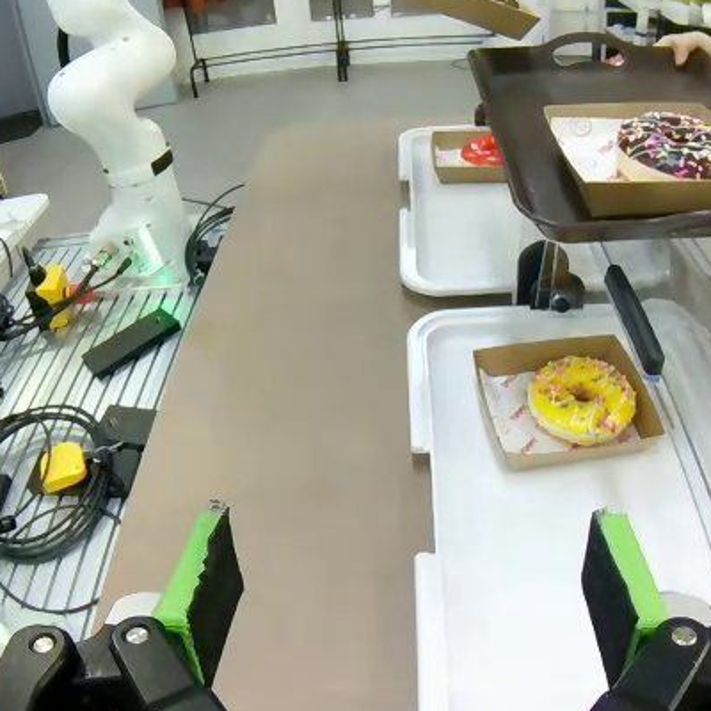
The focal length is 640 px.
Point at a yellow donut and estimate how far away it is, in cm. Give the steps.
Location: (582, 402)
Edges: (536, 380), (629, 420)
Size in the image = √((629 − 536)² + (420 − 380)²) = 101 px
Physical size ≈ 8.9 cm
Depth = focal length × physical size / size in the image = 640 × 8.9 / 101 = 56.4 cm
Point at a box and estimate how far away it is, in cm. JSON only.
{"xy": [507, 359], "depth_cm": 59.7}
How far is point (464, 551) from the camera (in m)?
0.47
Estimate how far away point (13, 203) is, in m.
1.21
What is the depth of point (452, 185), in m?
0.90
